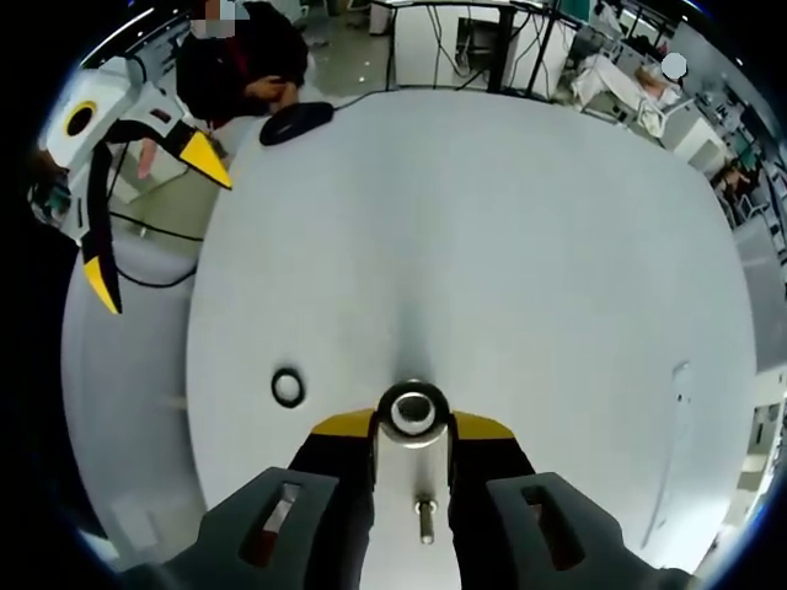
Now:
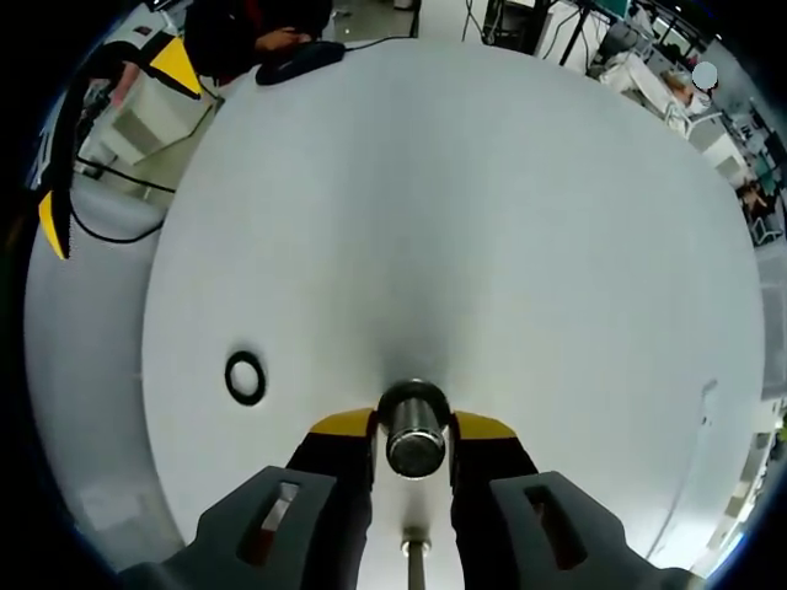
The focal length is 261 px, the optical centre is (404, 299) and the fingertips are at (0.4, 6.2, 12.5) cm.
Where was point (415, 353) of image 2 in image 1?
[415, 360]
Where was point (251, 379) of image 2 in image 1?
[293, 388]
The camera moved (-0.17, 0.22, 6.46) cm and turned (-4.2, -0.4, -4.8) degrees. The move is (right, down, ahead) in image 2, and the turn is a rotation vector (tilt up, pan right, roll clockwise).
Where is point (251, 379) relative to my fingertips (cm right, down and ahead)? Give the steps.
Same point in image 1: (293, 388)
Lens distortion: too large to triangulate
Depth by eye ≈ 13.7 cm
Right of the camera ≈ -9.5 cm
Down from the camera ≈ 5.0 cm
Offset = (right, down, depth) − fingertips = (-9.5, 5.0, 13.7) − (0.4, 6.2, 12.5) = (-9.9, -1.2, 1.2) cm
If I closed now, would that point be between the fingertips? no
